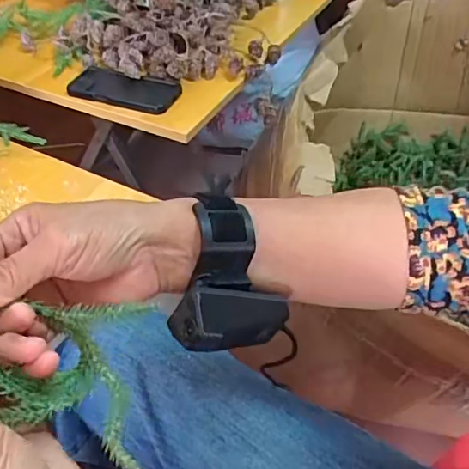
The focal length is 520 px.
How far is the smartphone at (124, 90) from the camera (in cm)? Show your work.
Opposite edges: (71, 81), (175, 101)
Physical size across the view ≈ 16.2 cm
Size in the image = √((175 − 71)² + (101 − 81)²) = 106 px
Depth = focal length × physical size ÷ size in the image = 520 × 16.2 ÷ 106 = 79.5 cm
